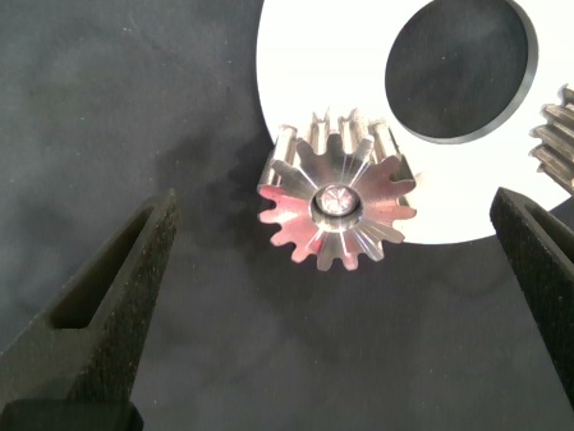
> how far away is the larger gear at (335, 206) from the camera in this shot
About 13.5 cm
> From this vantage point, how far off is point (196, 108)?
About 15.7 cm
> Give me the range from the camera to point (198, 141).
About 16.4 cm
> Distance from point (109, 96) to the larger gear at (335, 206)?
About 9.5 cm
